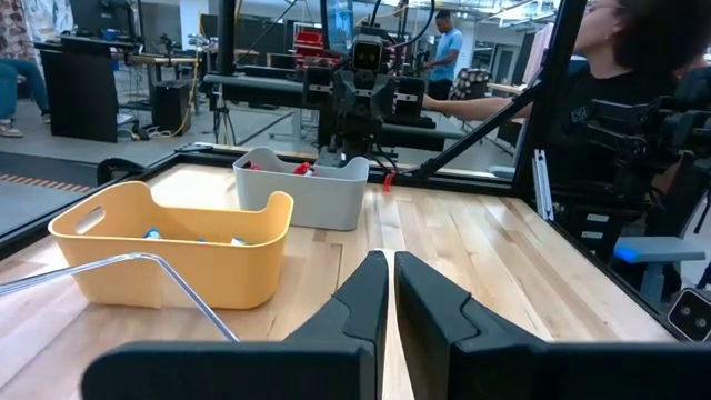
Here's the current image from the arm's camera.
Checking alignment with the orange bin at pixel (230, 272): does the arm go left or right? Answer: Left
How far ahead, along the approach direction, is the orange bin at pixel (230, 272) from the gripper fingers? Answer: About 18.2 cm
